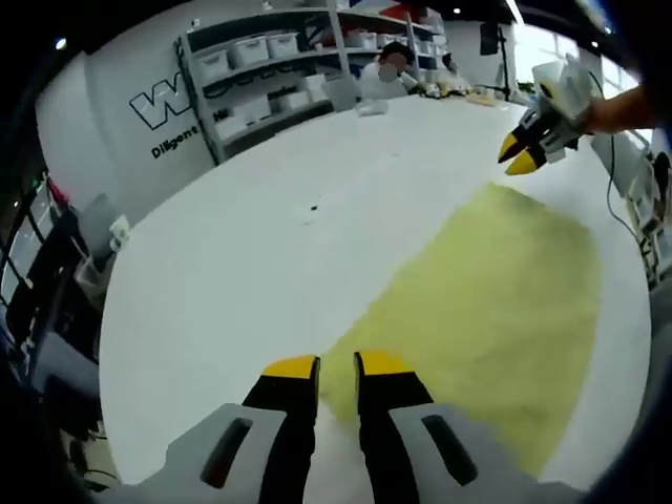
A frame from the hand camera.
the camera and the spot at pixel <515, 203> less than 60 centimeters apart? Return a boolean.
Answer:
true
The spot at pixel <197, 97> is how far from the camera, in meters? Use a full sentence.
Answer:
In camera coordinates, the spot at pixel <197, 97> has a depth of 1.123 meters.
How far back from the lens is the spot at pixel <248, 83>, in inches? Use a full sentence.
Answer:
Relative to the camera, the spot at pixel <248, 83> sits at a depth of 69.4 inches.
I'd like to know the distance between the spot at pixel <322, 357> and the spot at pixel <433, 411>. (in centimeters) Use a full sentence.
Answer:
The spot at pixel <322, 357> and the spot at pixel <433, 411> are 12.9 centimeters apart.
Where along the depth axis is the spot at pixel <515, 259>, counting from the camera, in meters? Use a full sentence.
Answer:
The distance between the lens and the spot at pixel <515, 259> is 0.193 meters.
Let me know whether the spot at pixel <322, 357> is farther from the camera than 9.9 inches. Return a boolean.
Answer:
false
